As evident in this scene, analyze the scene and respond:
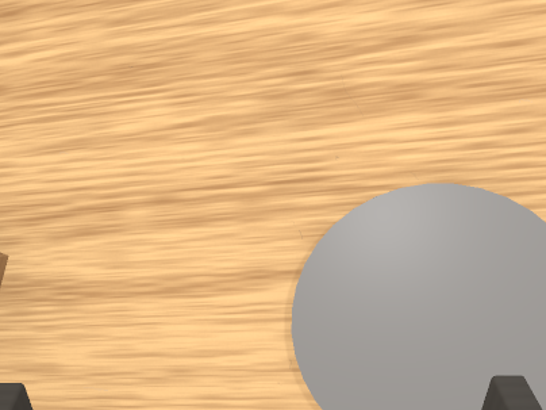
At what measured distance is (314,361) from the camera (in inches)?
7.09

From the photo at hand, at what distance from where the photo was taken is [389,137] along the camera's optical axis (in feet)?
0.59

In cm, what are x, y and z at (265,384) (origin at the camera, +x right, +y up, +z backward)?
(-0.3, -6.4, -18.7)

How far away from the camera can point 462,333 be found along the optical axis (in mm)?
171

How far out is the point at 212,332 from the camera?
19.1 centimetres

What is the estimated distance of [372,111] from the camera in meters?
0.18

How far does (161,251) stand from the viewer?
0.19 m

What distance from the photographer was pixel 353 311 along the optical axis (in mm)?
177

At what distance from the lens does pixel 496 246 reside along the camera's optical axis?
0.17 metres

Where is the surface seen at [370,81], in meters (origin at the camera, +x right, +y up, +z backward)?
(0.031, 0.039, -0.179)
